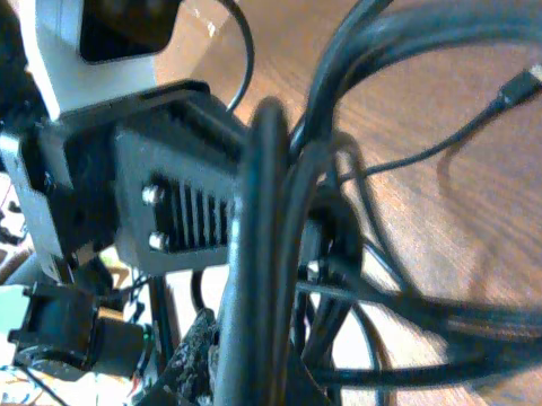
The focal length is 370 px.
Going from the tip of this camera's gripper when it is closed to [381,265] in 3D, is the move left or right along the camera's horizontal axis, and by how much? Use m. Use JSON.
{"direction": "right", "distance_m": 0.089}

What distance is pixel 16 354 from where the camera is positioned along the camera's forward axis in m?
0.314

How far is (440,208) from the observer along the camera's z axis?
263 mm

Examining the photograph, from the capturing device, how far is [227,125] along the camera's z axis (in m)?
0.138

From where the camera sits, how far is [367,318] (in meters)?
0.270

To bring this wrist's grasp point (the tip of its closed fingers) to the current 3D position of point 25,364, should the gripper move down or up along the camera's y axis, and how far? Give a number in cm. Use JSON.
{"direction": "down", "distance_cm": 11.7}

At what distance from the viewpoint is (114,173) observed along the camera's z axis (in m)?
0.126

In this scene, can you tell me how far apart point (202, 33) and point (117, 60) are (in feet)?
2.416

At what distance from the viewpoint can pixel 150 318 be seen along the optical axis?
456 mm

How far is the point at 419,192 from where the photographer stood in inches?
11.01

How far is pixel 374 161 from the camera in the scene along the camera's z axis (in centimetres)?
32.3

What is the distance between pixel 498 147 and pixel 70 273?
0.857 feet

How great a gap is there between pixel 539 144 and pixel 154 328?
0.419m

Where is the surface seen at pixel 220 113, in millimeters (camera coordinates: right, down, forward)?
(-20, -36, 145)

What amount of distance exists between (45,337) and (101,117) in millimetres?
306

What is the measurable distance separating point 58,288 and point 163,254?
0.949 feet

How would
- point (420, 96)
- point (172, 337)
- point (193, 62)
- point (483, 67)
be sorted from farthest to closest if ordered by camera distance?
point (193, 62)
point (172, 337)
point (420, 96)
point (483, 67)

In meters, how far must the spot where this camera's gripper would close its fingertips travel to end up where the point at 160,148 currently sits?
0.063

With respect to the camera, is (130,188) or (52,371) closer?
(130,188)

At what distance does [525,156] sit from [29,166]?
26.5 cm

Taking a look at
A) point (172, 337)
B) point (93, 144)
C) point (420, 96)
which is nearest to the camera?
point (93, 144)

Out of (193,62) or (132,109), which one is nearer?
(132,109)

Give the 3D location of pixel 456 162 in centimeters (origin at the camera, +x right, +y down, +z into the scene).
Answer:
(12.9, -2.8, 26.8)

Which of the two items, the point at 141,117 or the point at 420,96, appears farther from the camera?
the point at 420,96

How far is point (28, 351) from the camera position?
319 mm

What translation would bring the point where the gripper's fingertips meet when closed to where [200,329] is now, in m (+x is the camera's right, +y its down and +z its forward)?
(-0.007, -0.007, -0.015)

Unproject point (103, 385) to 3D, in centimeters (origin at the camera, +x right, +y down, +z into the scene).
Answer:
(-19.1, 20.8, 39.9)
